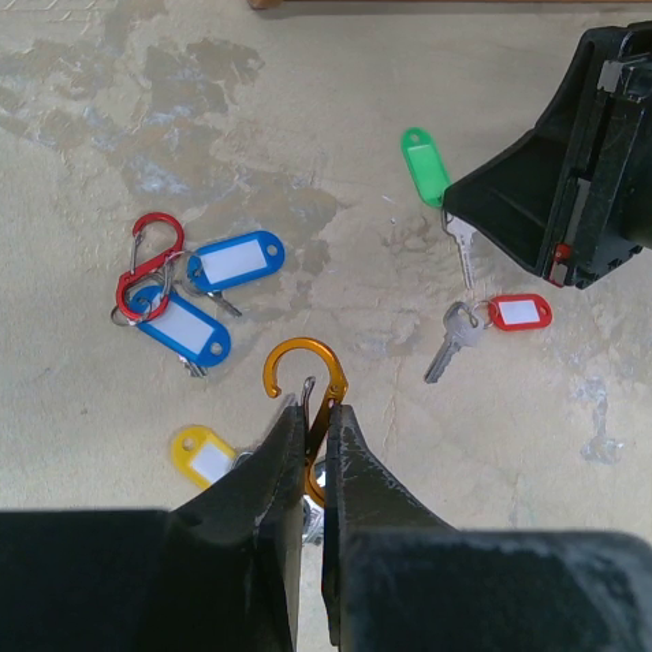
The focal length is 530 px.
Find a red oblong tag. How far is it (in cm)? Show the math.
Position in the image: (511, 310)
Endpoints: (520, 294), (520, 330)
Size in the image = 330 - 294 = 36 px
Actual size ≈ 2.2 cm
Distance from the camera = focal length · actual size / size in the image = 530 · 2.2 / 36 = 32.4 cm
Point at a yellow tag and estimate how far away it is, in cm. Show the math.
Position in the image: (201, 454)
Endpoints: (184, 473), (217, 436)
Size in the image = √((217 - 184)² + (473 - 436)²) = 50 px
Actual size ≈ 2.1 cm
Distance from the camera = focal length · actual size / size in the image = 530 · 2.1 / 50 = 22.3 cm
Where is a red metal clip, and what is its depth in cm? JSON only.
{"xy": [129, 279], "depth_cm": 23.1}
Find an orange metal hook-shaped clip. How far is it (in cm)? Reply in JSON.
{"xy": [338, 384], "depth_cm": 14.4}
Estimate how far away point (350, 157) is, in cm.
29.1
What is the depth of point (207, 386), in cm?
24.5
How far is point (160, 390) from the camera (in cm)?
23.7
